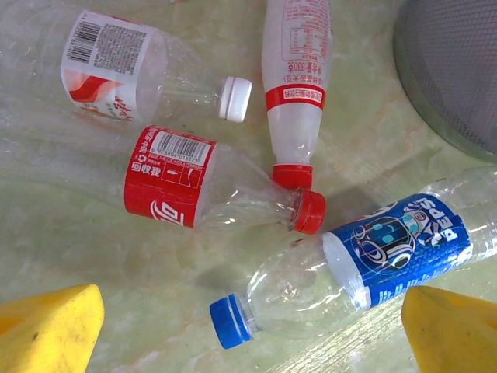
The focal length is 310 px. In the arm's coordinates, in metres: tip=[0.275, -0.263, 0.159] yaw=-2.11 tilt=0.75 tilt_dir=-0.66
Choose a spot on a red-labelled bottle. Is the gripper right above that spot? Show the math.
Red-labelled bottle: pixel (203, 187)
Going straight down, the gripper lands at: (232, 267)
Offset right in the picture ≈ -0.021 m
Offset up in the picture ≈ 0.048 m
Picture right, in the arm's axes = (cos(yaw), sin(yaw)) = (cos(-2.11), sin(-2.11)) = (-0.513, -0.858)
Picture up, in the arm's axes = (-sin(yaw), cos(yaw)) = (0.858, -0.513)
Move = offset right × picture right + offset up × picture up = -0.021 × (-0.513, -0.858) + 0.048 × (0.858, -0.513) = (0.052, -0.007) m
Goal = tip + move = (0.275, -0.263) + (0.052, -0.007) = (0.327, -0.270) m
Length of the move = √(0.052² + (-0.007)²) = 0.052 m
Lined up (within 0.02 m)? 0.052 ≥ 0.02, so no
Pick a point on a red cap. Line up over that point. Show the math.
Red cap: pixel (293, 176)
Going straight down, the gripper lands at: (232, 267)
Offset right in the picture ≈ 0.043 m
Offset up in the picture ≈ 0.066 m
Picture right, in the arm's axes = (cos(yaw), sin(yaw)) = (cos(-2.11), sin(-2.11)) = (-0.513, -0.858)
Picture up, in the arm's axes = (-sin(yaw), cos(yaw)) = (0.858, -0.513)
Move = offset right × picture right + offset up × picture up = 0.043 × (-0.513, -0.858) + 0.066 × (0.858, -0.513) = (0.035, -0.071) m
Goal = tip + move = (0.275, -0.263) + (0.035, -0.071) = (0.310, -0.334) m
Length of the move = √(0.035² + (-0.071)²) = 0.079 m
Lined up to begin with (within 0.02 m)? 0.079 ≥ 0.02, so no
